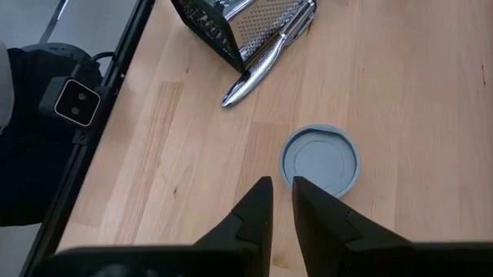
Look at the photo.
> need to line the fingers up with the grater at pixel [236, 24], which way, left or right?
Pretty sure it's left.
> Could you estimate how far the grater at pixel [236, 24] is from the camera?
Maybe 24.9 cm.
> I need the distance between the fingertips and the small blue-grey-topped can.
12.0 cm away.
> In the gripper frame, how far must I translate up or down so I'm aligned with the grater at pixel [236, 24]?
Jog 7.5 cm up.
